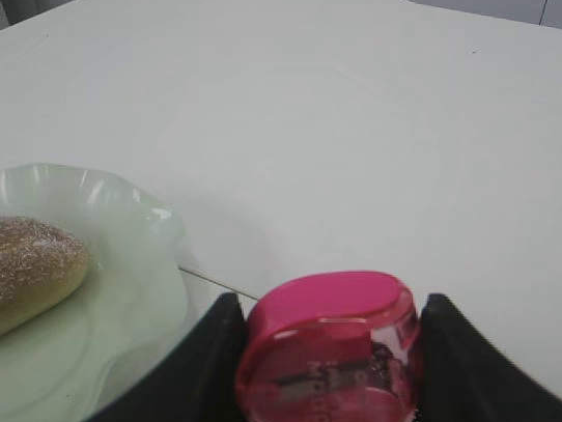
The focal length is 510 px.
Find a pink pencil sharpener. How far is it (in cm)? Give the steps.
Pixel: (330, 356)
Edge pixels: (242, 355), (414, 363)
Size in the image = sqrt((414 - 242)**2 + (363 - 355)**2) = 172 px
Actual size ~ 3.6 cm
Distance from the camera = focal length * actual size / size in the image = 510 * 3.6 / 172 = 10.7 cm
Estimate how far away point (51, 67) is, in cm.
58.6
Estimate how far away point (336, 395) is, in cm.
10.6
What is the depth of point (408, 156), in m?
0.47
